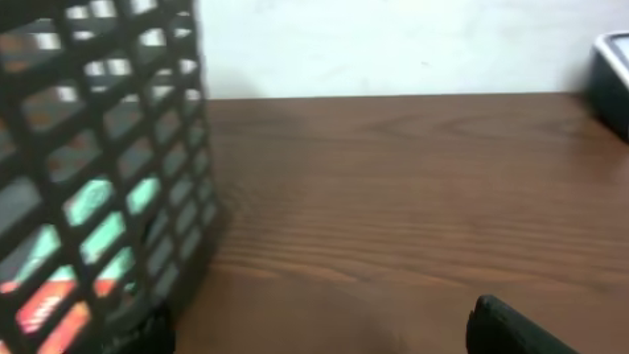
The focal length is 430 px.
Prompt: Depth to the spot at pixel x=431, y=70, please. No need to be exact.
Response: 23 inches

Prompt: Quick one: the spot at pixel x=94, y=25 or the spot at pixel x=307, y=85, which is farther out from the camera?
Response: the spot at pixel x=307, y=85

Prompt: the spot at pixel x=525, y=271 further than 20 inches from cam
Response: nope

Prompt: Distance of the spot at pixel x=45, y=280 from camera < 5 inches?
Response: nope

